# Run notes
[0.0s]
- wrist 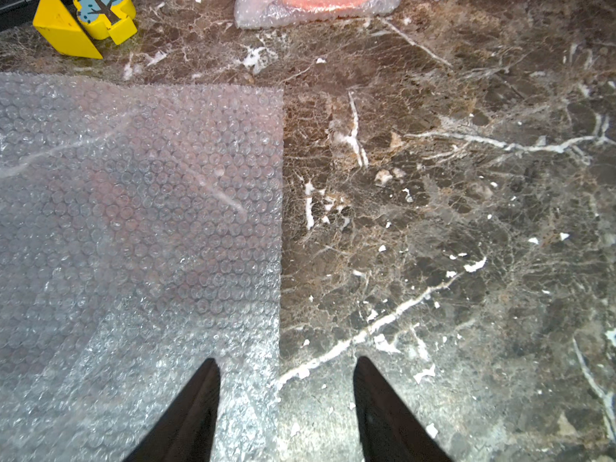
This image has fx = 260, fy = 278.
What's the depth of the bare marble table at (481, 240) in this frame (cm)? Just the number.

23.7

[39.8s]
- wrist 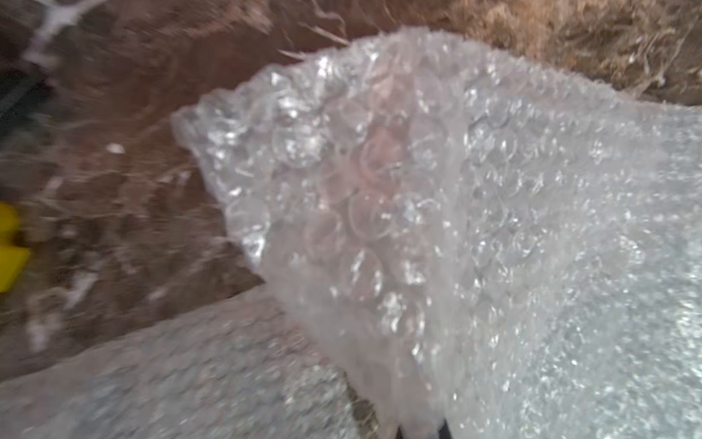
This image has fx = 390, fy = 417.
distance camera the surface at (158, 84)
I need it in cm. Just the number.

25.6

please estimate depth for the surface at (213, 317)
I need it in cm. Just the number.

22.9

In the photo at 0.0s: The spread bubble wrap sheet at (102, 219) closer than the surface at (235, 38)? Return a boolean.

True

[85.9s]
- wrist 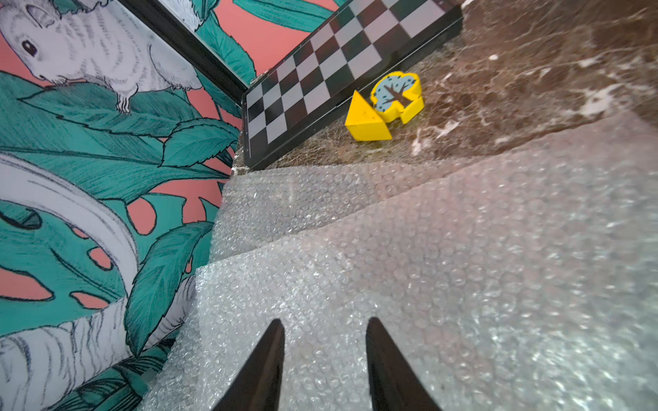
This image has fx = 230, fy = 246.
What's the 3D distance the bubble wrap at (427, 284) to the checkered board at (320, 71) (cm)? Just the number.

25.9

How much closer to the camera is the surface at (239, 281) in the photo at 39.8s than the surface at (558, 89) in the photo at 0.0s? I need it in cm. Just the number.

4.7

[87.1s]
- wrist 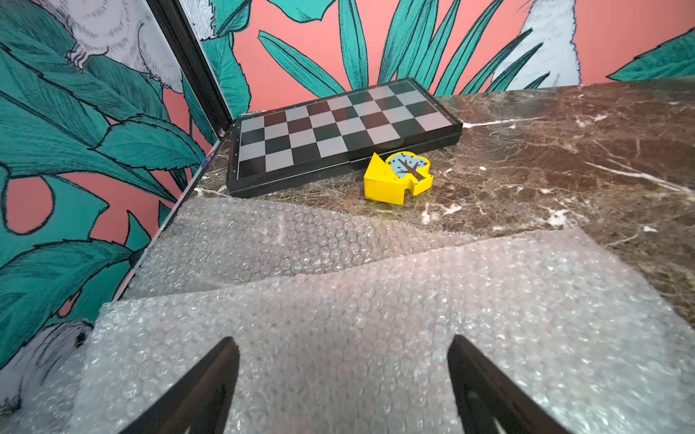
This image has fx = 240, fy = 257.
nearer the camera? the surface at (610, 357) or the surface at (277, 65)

surface at (610, 357)

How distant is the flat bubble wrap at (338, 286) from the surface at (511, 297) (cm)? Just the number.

13.1

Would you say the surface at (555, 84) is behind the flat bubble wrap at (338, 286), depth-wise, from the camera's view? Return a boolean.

True

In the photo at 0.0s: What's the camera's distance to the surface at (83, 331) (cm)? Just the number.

18.3

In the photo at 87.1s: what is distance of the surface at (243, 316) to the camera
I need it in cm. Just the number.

18.5

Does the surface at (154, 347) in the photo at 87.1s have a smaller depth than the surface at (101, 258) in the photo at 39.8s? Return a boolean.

True

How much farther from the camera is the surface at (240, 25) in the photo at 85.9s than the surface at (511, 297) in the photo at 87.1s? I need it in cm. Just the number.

21.5

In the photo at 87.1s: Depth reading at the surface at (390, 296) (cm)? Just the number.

18.9

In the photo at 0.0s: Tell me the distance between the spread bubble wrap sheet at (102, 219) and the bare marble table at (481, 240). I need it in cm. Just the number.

31.9

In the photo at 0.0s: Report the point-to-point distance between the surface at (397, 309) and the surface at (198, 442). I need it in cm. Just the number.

17.4

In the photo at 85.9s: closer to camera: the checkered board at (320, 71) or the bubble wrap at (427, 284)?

bubble wrap

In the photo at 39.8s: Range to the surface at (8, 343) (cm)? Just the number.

24.9

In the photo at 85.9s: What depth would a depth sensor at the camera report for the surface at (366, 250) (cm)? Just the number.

20.0

